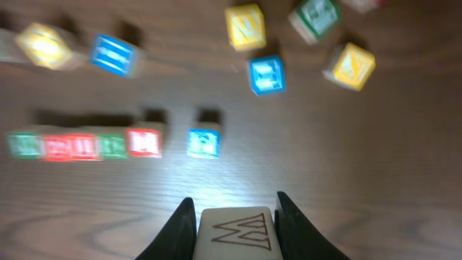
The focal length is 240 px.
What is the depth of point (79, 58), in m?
0.253
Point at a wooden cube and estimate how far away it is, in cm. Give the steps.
Location: (349, 69)
Opposite edges: (333, 57), (369, 77)
Span in the image = sqrt((369 - 333)^2 + (77 - 57)^2) = 41 px
True span: about 3.9 cm
Depth = focal length * true span / span in the image = 240 * 3.9 / 41 = 22.8 cm
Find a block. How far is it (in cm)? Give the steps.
Location: (236, 235)
Opposite edges: (198, 233), (275, 233)
Span in the image = 275 - 198 = 77 px
True span: about 2.8 cm
Depth = focal length * true span / span in the image = 240 * 2.8 / 77 = 8.7 cm
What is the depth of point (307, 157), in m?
0.279
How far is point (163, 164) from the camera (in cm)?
28.5
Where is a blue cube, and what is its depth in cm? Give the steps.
Location: (265, 67)
Opposite edges: (264, 57), (269, 94)
Span in the image = sqrt((269 - 264)^2 + (94 - 57)^2) = 37 px
True span: about 3.5 cm
Depth = focal length * true span / span in the image = 240 * 3.5 / 37 = 22.7 cm
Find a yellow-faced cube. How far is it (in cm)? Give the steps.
Location: (244, 16)
Opposite edges: (228, 30), (263, 24)
Span in the image = sqrt((263 - 228)^2 + (30 - 24)^2) = 36 px
True span: about 3.2 cm
Depth = focal length * true span / span in the image = 240 * 3.2 / 36 = 21.3 cm
